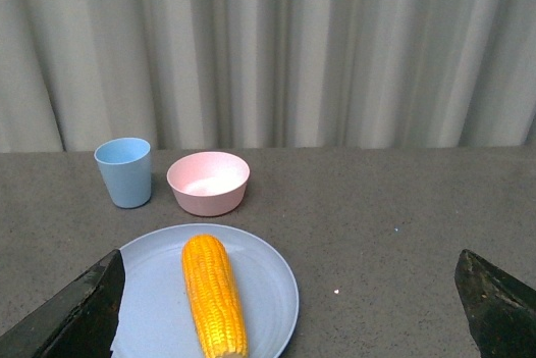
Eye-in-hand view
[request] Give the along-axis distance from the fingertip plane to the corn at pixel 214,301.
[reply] 190 mm from the fingertips.
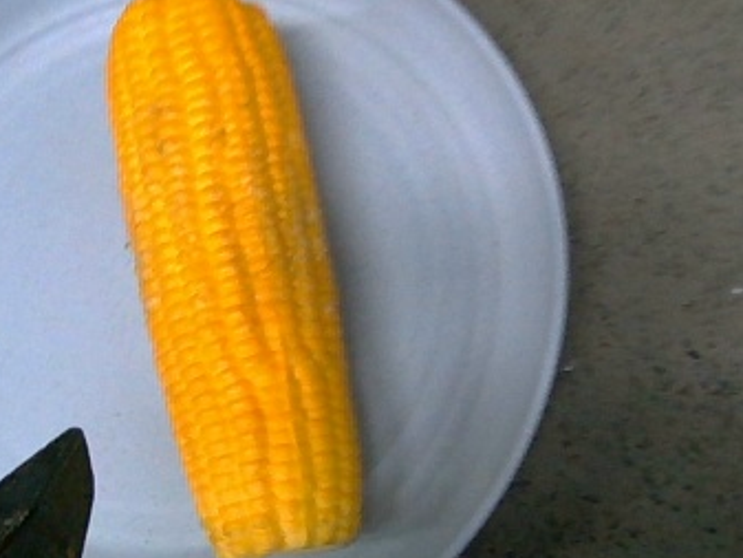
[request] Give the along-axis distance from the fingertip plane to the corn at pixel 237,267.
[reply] 102 mm from the fingertips.
